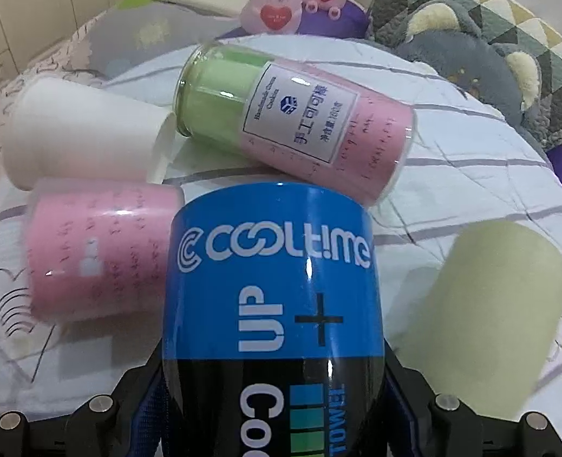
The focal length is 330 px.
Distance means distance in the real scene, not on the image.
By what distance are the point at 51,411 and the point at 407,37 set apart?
0.89m

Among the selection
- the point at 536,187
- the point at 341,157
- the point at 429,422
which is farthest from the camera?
the point at 536,187

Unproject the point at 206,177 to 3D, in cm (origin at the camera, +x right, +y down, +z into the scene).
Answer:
(-4.5, -3.2, 20.0)

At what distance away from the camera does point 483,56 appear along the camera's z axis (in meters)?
0.58

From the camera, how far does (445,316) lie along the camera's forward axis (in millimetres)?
126

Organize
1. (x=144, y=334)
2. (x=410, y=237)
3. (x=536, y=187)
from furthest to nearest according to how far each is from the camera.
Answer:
(x=536, y=187)
(x=410, y=237)
(x=144, y=334)

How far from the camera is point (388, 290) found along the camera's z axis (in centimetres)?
18.0

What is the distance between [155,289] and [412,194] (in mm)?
177

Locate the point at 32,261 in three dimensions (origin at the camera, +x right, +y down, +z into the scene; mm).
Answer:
(-94, 11, 101)

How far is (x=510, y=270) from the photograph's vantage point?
0.12m

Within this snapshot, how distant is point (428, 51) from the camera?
0.64m

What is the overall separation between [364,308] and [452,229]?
0.532 ft

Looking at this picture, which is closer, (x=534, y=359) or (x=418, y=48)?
(x=534, y=359)

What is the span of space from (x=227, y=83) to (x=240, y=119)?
2.2 centimetres

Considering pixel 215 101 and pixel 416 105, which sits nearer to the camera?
pixel 215 101

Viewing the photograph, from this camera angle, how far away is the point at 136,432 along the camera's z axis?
6.3 cm

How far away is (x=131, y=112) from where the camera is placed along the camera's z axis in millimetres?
149

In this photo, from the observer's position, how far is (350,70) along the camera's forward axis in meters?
0.29

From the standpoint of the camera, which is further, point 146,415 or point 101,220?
point 101,220

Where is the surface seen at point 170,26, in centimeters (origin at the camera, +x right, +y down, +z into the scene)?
(-31.0, -58.9, 80.1)

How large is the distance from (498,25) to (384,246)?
840 mm

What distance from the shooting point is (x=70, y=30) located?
1.25 meters

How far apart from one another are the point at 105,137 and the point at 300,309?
13.0 centimetres
